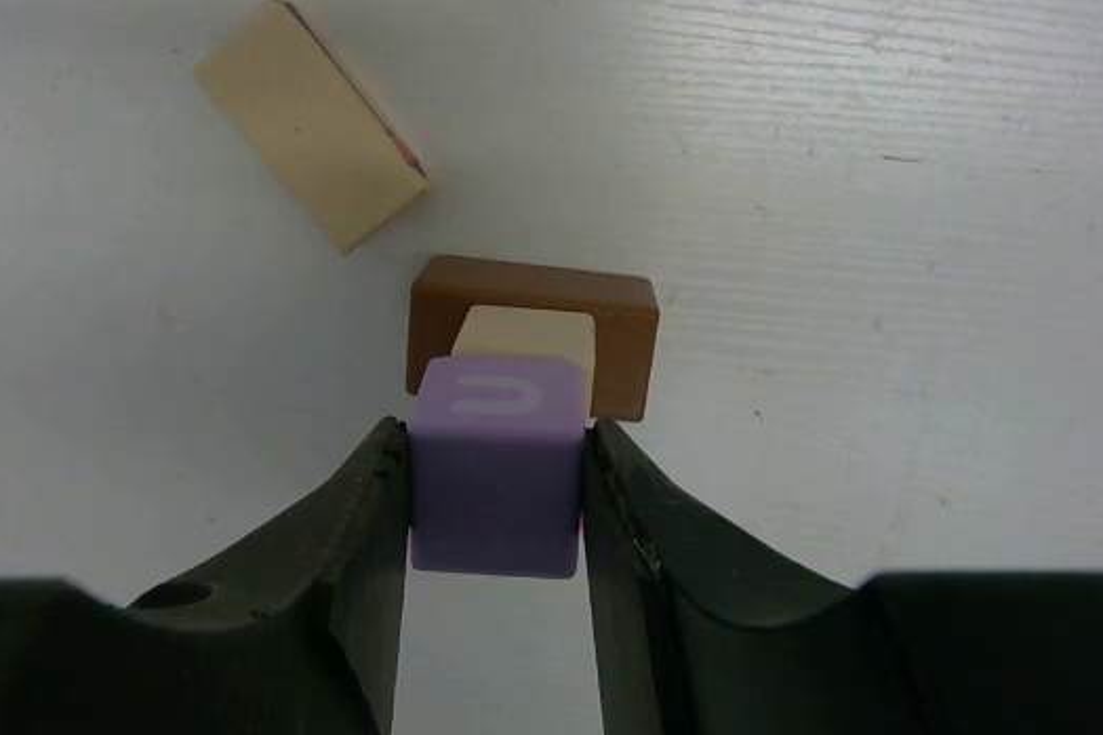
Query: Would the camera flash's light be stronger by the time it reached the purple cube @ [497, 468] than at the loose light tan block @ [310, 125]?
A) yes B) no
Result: A
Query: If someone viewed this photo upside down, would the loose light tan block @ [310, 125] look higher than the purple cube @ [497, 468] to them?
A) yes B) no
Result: B
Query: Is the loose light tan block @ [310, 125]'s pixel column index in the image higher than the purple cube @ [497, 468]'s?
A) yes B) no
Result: B
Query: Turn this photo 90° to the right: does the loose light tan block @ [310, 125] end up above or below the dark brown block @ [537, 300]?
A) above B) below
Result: A
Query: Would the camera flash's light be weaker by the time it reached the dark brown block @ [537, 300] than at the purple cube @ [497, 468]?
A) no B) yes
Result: B
